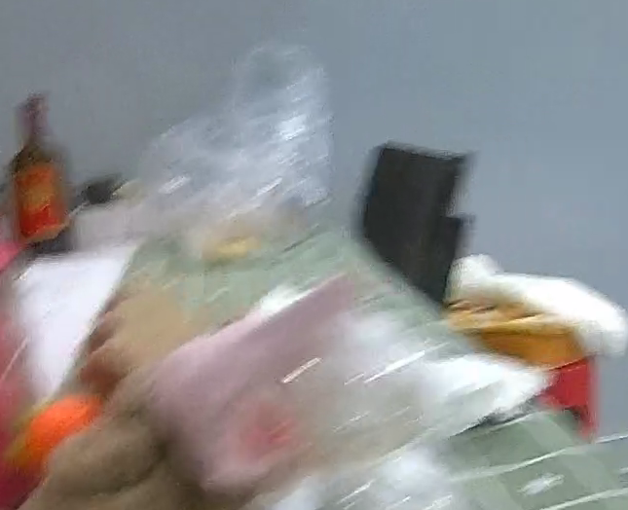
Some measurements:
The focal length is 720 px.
Question: Tell me which of the spot at (313, 425) and the spot at (469, 282) is more distant from the lens.
Answer: spot at (469, 282)

Question: Camera distance of the spot at (210, 13)? [centimeters] A rough figure will do. Leave out the unit.
Answer: 122

Question: Determine the distance from the spot at (414, 10) to the spot at (542, 411). [centimeters] A rough figure will do. Leave out the unit.
Answer: 104

Question: Tell me which of the spot at (259, 201) and the spot at (81, 248) sits nearer to the lens.
Answer: spot at (259, 201)

